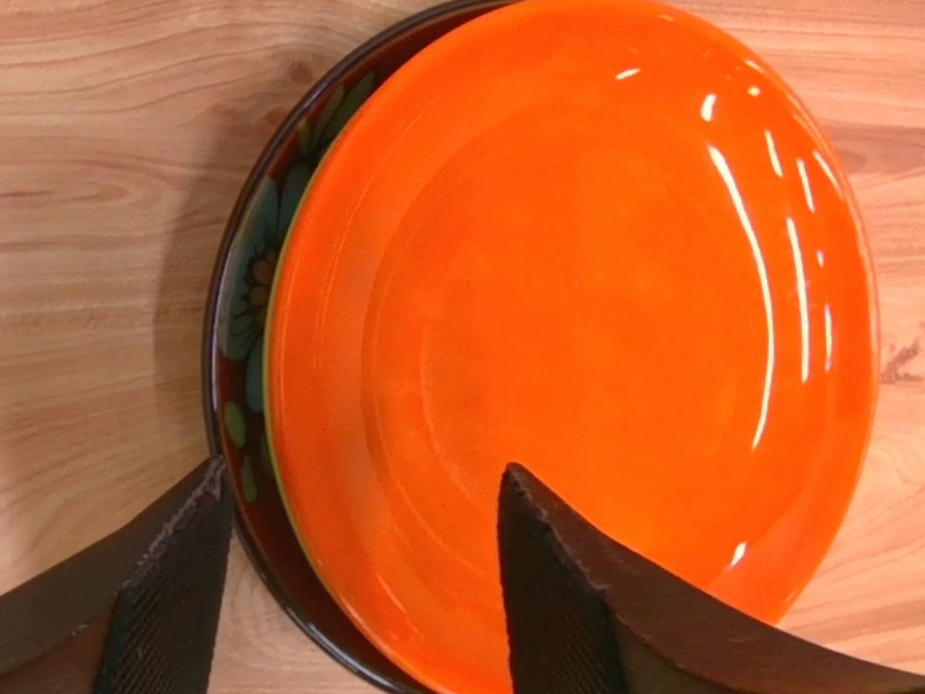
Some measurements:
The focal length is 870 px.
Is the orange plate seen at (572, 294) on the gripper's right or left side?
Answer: Right
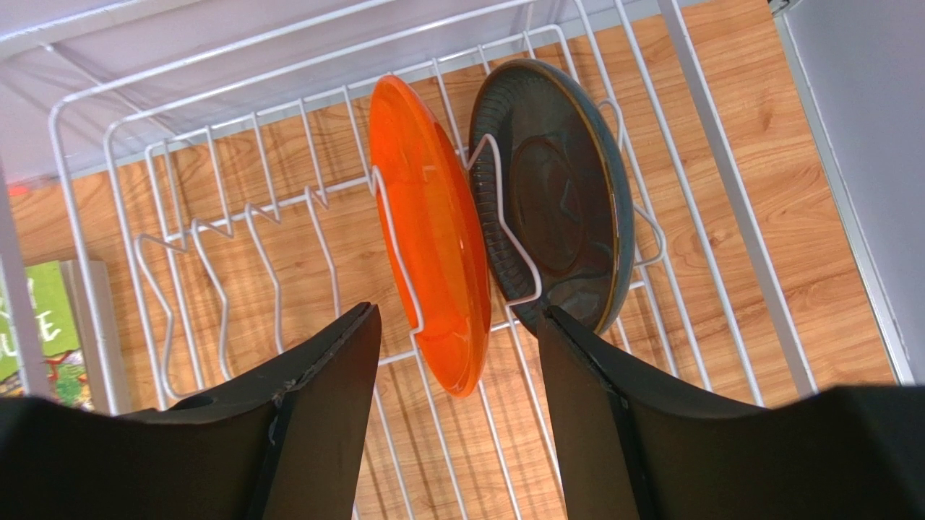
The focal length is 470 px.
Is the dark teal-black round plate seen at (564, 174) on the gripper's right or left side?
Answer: Right
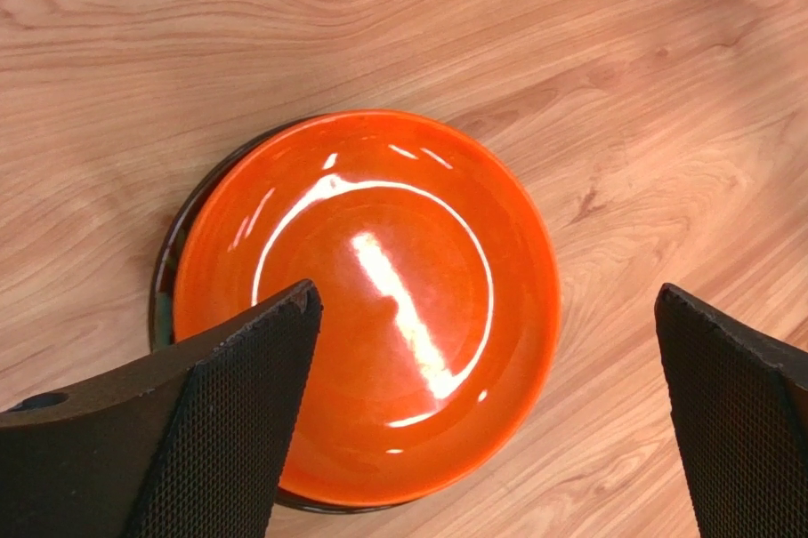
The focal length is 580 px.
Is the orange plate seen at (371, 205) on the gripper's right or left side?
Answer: Left
